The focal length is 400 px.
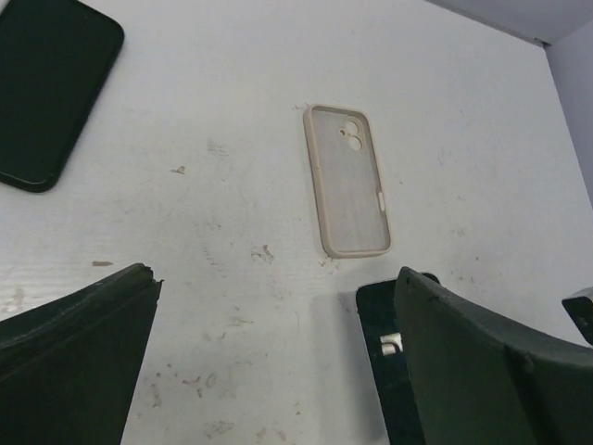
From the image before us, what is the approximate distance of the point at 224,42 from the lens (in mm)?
369

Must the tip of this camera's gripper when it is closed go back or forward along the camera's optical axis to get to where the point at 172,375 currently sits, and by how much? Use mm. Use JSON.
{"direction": "forward", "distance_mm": 124}

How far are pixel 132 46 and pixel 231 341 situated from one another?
24.8cm

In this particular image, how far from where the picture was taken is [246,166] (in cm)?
34.6

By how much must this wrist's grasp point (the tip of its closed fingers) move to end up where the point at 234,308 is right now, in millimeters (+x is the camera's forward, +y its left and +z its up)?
(159, 39, -47)

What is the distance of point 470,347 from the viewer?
3.38 inches

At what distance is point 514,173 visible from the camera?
1.823 ft

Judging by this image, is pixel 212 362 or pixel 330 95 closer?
pixel 212 362

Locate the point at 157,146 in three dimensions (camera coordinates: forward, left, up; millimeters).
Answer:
(311, 108, 60)

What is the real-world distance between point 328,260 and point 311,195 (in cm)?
6.2

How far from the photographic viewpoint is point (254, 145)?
355 mm

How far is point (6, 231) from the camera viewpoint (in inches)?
9.70

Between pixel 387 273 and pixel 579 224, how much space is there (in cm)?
40.2

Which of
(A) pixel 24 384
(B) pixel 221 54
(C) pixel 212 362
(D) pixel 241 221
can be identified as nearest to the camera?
(A) pixel 24 384

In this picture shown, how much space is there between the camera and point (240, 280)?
0.316m

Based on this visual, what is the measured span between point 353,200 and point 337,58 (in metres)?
0.164

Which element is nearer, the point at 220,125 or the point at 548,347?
the point at 548,347

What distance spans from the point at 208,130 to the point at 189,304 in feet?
0.477

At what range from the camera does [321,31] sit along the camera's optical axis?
439mm

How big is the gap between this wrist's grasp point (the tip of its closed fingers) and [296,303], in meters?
0.193

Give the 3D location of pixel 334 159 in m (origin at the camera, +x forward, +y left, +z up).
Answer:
(0.396, -0.038, 0.061)

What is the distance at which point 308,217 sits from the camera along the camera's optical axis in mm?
365

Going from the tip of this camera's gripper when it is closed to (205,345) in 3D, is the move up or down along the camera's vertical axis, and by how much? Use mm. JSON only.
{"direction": "down", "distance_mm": 71}

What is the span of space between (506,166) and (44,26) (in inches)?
21.33

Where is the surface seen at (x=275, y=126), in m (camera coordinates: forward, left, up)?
(0.373, 0.019, 0.089)

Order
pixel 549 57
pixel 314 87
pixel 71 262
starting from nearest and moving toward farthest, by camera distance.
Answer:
pixel 71 262, pixel 314 87, pixel 549 57
